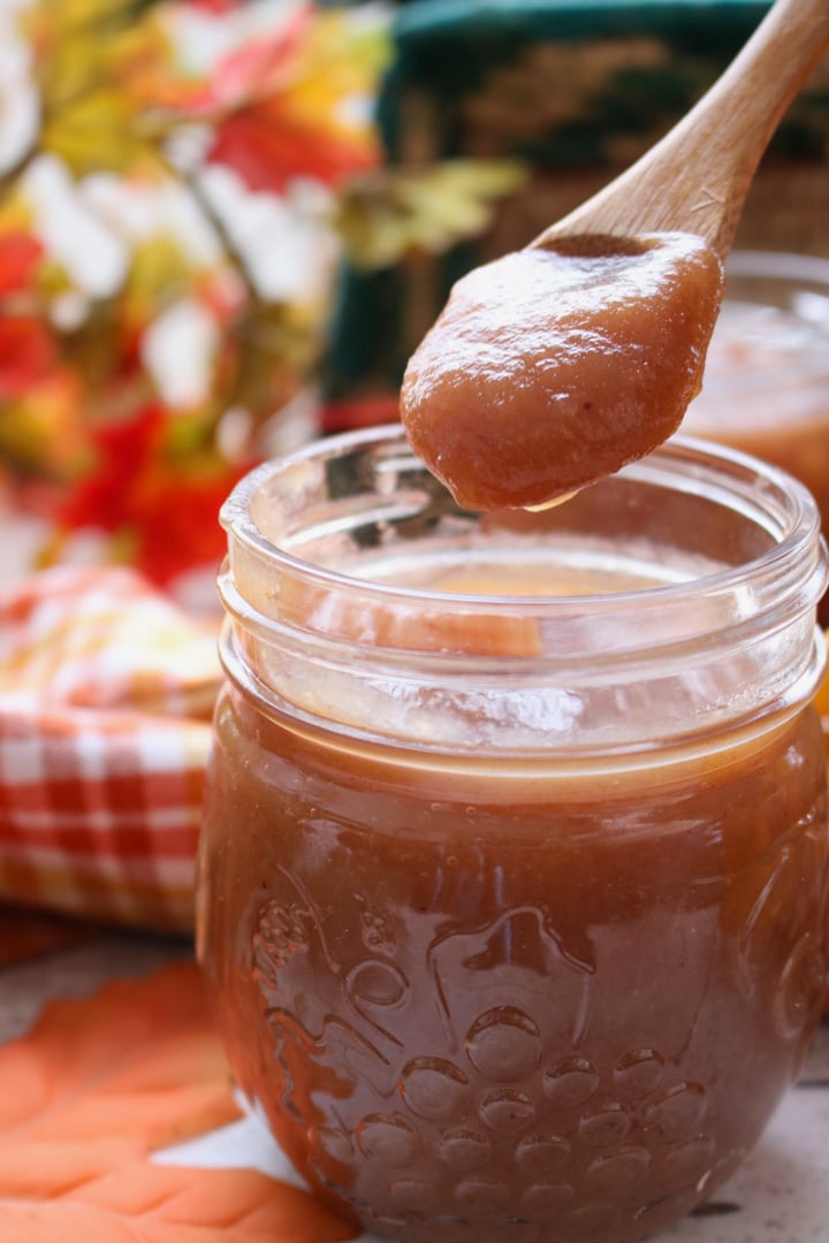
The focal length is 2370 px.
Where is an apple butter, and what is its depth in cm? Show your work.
Position in the image: (560, 364)
Opposite edges: (423, 459), (719, 260)
Size in the image = √((719 - 423)² + (459 - 260)²) = 357 px
True size ≈ 4.6 cm
Depth = focal length · true size / size in the image = 2370 · 4.6 / 357 = 30.5 cm
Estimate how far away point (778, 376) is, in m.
0.408
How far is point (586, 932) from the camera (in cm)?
29.7
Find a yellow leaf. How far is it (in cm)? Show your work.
Position in the image: (421, 208)
Opposite edges: (342, 236), (526, 174)
Size in the image = √((526 - 342)² + (236 - 174)²) = 194 px
True size ≈ 4.1 cm
Depth = focal length · true size / size in the image = 2370 · 4.1 / 194 = 50.1 cm
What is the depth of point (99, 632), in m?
0.437
